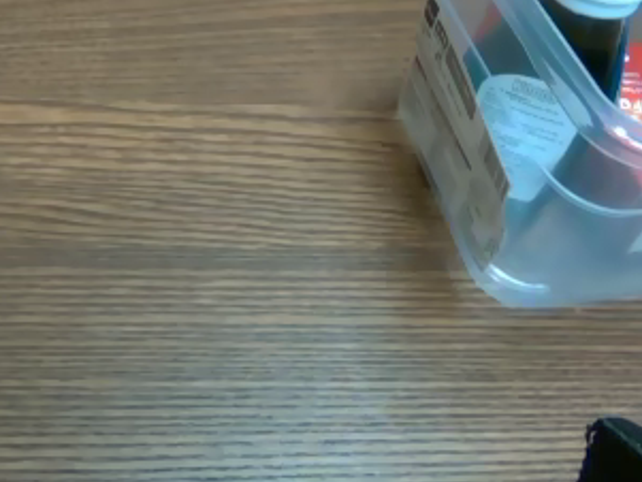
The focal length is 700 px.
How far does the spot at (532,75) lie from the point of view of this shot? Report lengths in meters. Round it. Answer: 0.20 meters
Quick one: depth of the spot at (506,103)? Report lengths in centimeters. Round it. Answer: 22 centimeters
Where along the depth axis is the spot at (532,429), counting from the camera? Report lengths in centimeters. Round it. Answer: 24 centimeters
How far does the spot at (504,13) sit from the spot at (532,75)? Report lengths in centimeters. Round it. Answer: 2 centimeters
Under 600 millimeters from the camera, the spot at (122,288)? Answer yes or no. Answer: yes
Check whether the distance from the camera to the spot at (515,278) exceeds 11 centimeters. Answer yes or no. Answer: yes
